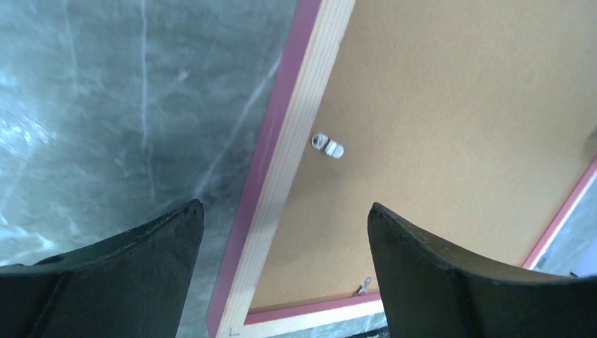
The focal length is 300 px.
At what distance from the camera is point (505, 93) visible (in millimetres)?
227

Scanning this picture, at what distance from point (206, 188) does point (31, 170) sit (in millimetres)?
69

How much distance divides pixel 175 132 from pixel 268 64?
0.172 ft

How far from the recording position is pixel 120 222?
0.460 feet

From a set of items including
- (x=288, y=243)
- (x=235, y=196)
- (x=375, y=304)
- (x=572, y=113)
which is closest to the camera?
(x=235, y=196)

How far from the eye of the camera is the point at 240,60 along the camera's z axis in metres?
0.13

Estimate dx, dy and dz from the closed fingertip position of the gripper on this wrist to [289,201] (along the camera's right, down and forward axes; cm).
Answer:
(0.1, 0.0, 2.7)

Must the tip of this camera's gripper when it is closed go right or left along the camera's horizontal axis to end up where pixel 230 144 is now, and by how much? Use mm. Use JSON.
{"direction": "left", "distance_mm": 27}

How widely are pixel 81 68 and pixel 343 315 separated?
242mm

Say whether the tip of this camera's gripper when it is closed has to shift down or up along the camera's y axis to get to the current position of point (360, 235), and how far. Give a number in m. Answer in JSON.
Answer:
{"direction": "down", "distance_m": 0.029}

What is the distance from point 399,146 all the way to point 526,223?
27.8 centimetres

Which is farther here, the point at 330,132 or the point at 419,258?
the point at 330,132

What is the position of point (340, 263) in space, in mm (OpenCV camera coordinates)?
(32, 69, 225)

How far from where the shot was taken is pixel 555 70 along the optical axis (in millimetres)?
245

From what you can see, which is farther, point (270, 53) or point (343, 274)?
point (343, 274)

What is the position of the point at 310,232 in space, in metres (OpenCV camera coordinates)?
(0.009, 0.040, 0.196)

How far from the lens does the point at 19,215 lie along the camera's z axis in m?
0.12

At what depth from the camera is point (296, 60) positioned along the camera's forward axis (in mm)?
136

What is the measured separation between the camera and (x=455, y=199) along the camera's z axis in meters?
0.26

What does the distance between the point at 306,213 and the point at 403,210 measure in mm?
87

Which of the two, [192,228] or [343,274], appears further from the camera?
[343,274]

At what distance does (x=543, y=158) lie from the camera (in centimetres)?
30.4

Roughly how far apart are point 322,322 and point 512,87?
9.17 inches

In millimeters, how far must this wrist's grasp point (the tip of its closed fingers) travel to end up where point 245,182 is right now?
27

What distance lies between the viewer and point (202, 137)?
0.14m

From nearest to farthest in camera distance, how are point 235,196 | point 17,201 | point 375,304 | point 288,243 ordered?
point 17,201 → point 235,196 → point 288,243 → point 375,304

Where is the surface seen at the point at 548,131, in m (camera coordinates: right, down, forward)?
(0.236, -0.037, 0.283)
